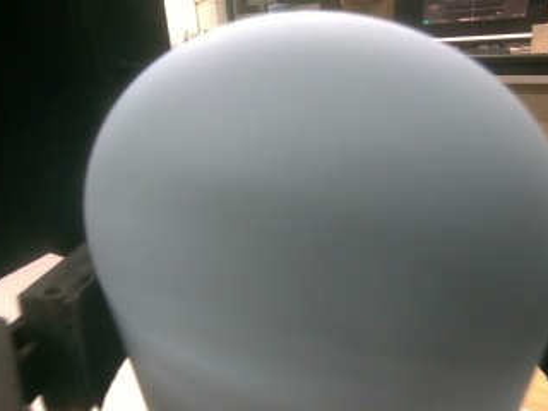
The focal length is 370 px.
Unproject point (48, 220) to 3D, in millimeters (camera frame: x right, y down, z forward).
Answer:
(-727, 47, 1217)

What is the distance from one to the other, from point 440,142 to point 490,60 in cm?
90.7

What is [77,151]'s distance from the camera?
4.107 ft

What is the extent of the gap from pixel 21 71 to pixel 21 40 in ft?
0.275

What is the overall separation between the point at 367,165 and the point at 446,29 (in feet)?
5.875

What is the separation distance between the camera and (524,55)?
0.755 metres

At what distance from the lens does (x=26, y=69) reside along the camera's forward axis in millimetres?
1091

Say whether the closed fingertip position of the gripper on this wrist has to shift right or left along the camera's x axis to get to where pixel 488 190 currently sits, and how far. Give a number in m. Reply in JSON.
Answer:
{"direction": "right", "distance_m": 0.021}

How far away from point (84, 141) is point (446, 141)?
1.388m

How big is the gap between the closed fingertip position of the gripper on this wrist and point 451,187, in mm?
60

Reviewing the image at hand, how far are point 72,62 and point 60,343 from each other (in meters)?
1.331

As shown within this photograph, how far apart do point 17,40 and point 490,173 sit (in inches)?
52.62

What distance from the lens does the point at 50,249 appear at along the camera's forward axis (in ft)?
4.054

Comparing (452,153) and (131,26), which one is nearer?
(452,153)

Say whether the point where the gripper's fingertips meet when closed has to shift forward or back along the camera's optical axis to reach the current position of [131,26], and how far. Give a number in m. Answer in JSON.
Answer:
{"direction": "forward", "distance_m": 1.107}

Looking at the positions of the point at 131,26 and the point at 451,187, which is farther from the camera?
the point at 131,26

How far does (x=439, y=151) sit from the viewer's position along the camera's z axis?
5.5 centimetres

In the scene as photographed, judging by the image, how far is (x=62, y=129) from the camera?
3.937ft

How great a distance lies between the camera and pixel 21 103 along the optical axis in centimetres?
109.9

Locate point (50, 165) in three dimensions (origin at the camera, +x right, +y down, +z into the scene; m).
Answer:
(-0.708, -0.128, 1.194)

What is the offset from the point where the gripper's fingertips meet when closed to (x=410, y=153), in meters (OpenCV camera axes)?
(0.009, -0.014, -0.057)

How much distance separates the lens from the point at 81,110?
48.15 inches

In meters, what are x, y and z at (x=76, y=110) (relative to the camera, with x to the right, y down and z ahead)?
(-0.637, -0.307, 1.213)

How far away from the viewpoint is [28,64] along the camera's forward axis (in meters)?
1.090

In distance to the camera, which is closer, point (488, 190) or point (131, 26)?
point (488, 190)
